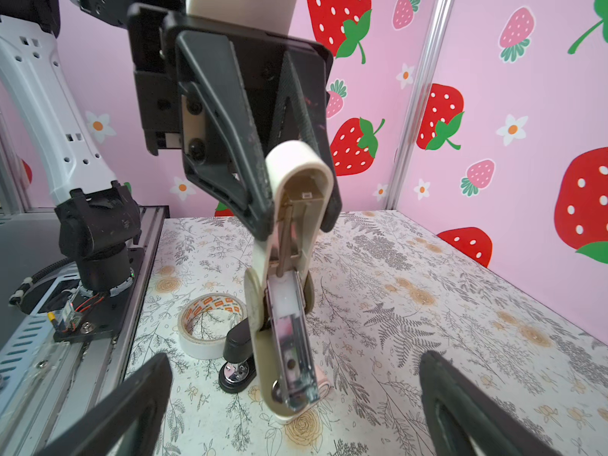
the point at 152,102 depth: 0.117 m
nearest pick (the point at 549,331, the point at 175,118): the point at 175,118
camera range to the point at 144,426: 0.081 m
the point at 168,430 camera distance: 0.250 m
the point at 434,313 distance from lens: 0.452 m
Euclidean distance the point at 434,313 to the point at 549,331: 0.192 m
